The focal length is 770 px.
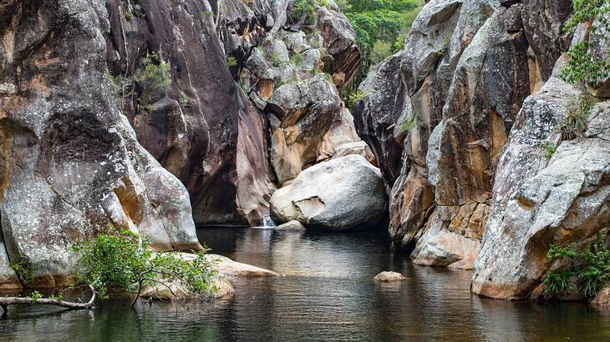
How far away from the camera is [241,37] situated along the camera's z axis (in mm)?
56844

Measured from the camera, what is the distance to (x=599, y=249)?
68.9ft

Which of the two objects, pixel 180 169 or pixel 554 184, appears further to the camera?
pixel 180 169

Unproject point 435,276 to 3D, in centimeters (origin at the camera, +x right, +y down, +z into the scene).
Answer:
(479, 387, 2836)

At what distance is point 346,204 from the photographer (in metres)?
48.2

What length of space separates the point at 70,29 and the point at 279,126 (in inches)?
1317

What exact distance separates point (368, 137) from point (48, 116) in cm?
3624

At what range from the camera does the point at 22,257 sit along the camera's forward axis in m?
22.8

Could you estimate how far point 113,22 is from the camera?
38.7 metres

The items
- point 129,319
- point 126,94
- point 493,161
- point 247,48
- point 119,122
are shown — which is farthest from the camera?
point 247,48

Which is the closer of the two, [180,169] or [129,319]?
[129,319]

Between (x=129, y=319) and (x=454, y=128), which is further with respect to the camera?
(x=454, y=128)

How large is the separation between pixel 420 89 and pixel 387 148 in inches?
380

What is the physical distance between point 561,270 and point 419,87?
17.7m

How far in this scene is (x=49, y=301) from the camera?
58.8 feet

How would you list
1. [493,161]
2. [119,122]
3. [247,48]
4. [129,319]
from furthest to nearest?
[247,48]
[493,161]
[119,122]
[129,319]

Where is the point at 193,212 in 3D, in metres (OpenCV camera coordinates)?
(-6.89, 2.56, 47.84)

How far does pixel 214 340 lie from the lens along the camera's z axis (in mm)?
16375

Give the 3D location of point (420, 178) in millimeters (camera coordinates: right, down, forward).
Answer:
(5739, 394, 38406)

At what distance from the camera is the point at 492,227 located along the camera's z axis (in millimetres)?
24266

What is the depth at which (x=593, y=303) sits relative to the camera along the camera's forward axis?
68.2ft

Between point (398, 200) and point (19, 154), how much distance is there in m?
22.3

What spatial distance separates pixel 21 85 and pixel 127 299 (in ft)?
25.1
